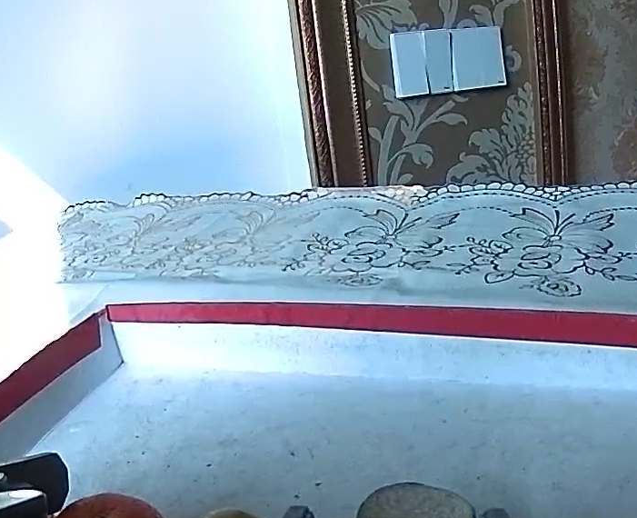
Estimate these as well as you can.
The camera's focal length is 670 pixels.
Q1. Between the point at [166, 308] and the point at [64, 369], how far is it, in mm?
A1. ~61 mm

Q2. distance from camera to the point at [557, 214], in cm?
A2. ~48.2 cm

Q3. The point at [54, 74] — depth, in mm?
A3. ~806 mm

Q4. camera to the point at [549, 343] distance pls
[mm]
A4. ~270 mm

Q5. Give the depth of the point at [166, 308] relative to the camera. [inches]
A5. ~13.2 in

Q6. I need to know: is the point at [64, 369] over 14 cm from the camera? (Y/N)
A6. Y

